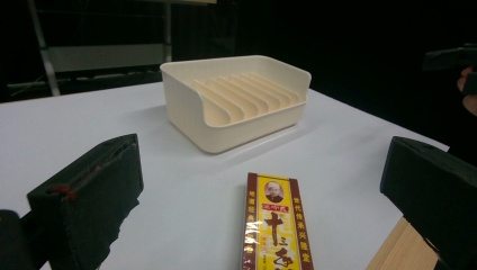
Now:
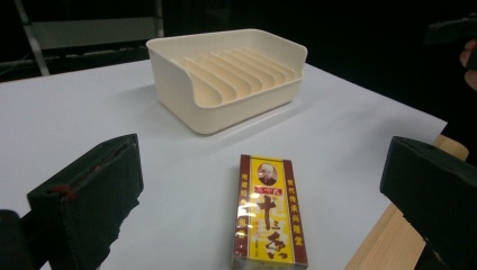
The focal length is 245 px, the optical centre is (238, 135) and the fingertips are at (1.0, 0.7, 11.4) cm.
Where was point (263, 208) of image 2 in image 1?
[270, 224]
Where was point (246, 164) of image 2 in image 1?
[254, 182]
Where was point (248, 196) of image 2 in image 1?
[255, 212]
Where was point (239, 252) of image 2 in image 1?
[247, 267]
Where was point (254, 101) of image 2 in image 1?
[261, 122]
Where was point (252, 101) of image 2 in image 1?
[259, 122]
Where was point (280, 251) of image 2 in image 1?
[288, 267]
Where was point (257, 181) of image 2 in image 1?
[264, 198]
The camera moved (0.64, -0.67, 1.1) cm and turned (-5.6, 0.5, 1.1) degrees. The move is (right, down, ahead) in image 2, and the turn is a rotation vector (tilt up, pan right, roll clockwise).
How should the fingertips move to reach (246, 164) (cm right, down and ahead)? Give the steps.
Match in image 1: (254, 182)
Lens distortion: small
Corrected for the turn = (254, 182) rotated by (5.6, -0.5, -1.1) degrees = (252, 157)
Disparity in y = 157 − 164 = -7 px, too small to triangulate
Estimated depth ≈ 26.5 cm
Right of the camera = (x − centre x) × depth / focal length = (246 − 238) × 26.5 / 245 = 0.9 cm
Down from the camera = (y − centre y) × depth / focal length = (164 − 135) × 26.5 / 245 = 3.1 cm
From the fingertips = (right, down, depth) − fingertips = (0.9, 3.1, 26.5) − (1.0, 0.7, 11.4) = (-0.1, 2.4, 15.1) cm
Would closing now pinch that exact spot? no
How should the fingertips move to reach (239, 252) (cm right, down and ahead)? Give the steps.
Match in image 1: (247, 267)
Lens distortion: small
Corrected for the turn = (247, 267) rotated by (5.6, -0.5, -1.1) degrees = (247, 237)
Disparity in y = 237 − 252 = -15 px
Pixels from centre = 237 − 135 = 102 px
Depth = (focal length × move down − pixels from centre × move ahead) / disparity = (245 × (-0.67) − 102 × 1.1) / (-15) = (-164.15 − 112.2) / (-15) = -276.35 / (-15) = 18.4 cm
Right of the camera = (x − centre x) × depth / focal length = (239 − 238) × 18.4 / 245 = 0.1 cm
Down from the camera = (y − centre y) × depth / focal length = (252 − 135) × 18.4 / 245 = 8.8 cm
From the fingertips = (right, down, depth) − fingertips = (0.1, 8.8, 18.4) − (1.0, 0.7, 11.4) = (-0.9, 8.1, 7.0) cm
Would closing now pinch that exact spot? no
